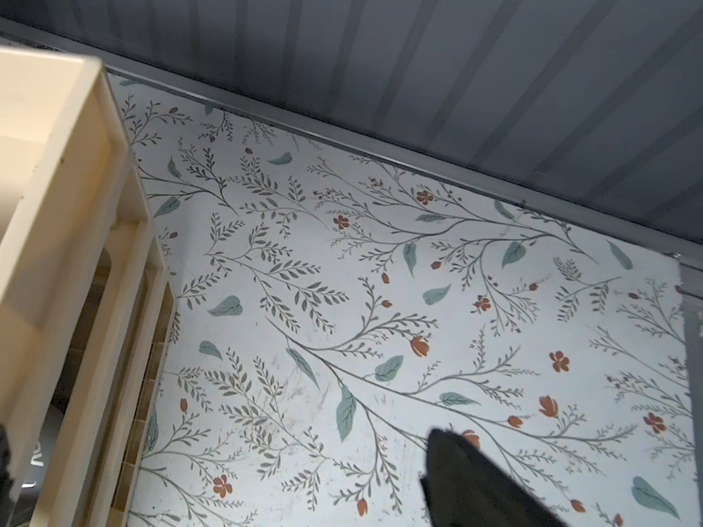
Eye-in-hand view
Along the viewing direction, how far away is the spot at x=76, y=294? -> I'd estimate 15.4cm.
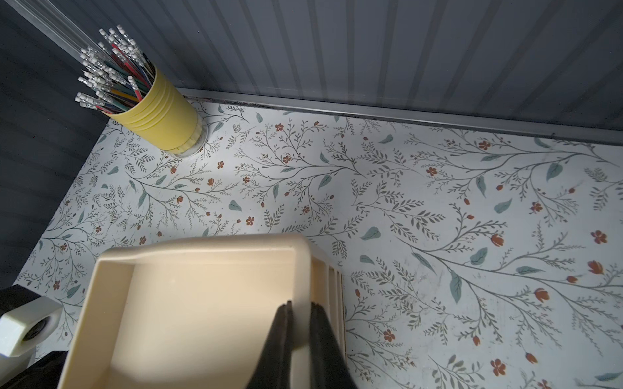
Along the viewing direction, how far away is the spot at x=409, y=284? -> I'd estimate 33.2cm.
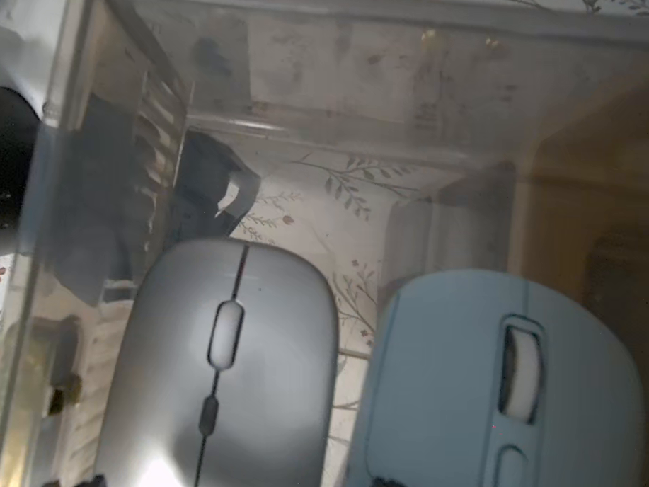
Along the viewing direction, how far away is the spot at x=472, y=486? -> I'd estimate 10.4cm.
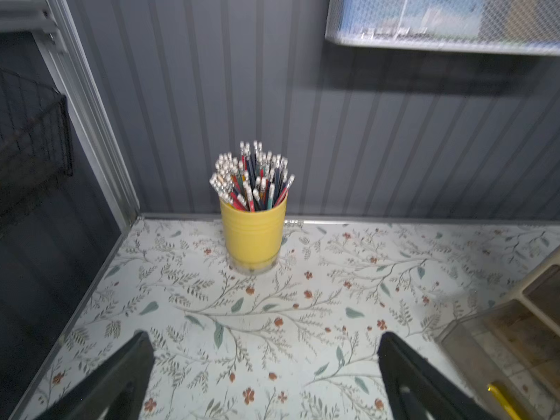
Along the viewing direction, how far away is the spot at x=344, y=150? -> I'd estimate 50.4cm.
